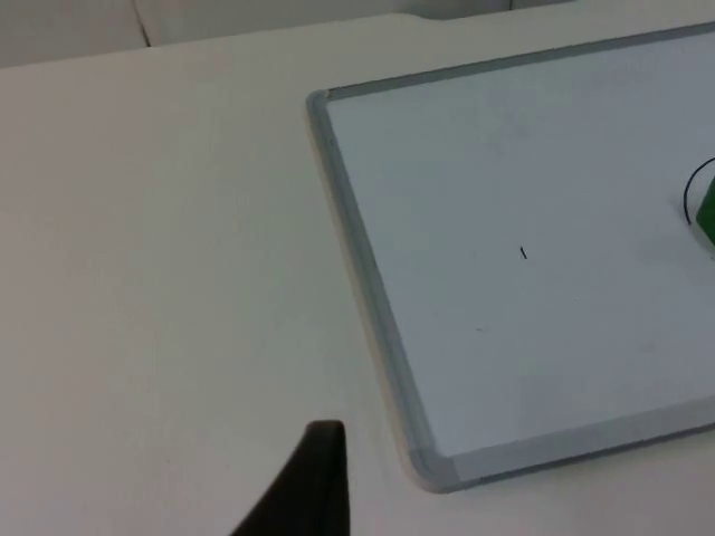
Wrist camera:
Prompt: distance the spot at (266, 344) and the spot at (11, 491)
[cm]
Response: 17.1

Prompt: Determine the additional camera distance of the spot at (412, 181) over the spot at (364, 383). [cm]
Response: 11.7

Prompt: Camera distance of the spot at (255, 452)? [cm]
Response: 41.1

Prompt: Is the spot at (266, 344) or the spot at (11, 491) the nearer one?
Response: spot at (11, 491)

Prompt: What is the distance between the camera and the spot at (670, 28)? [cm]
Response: 69.3

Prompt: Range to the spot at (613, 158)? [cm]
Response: 56.5

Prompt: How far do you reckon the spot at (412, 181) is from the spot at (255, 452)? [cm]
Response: 25.7

